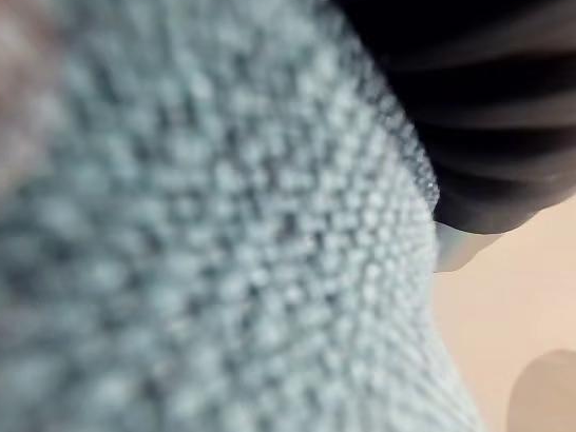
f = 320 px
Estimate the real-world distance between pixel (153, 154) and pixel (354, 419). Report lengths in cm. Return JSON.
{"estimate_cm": 6.7}
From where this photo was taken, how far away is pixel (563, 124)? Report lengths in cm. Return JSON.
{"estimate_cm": 6.0}
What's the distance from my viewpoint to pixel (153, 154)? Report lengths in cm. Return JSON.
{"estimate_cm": 6.5}
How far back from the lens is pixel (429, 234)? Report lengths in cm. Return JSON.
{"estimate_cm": 9.2}
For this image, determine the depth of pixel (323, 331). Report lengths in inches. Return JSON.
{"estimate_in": 2.7}
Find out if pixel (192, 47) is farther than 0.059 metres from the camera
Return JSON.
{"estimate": true}
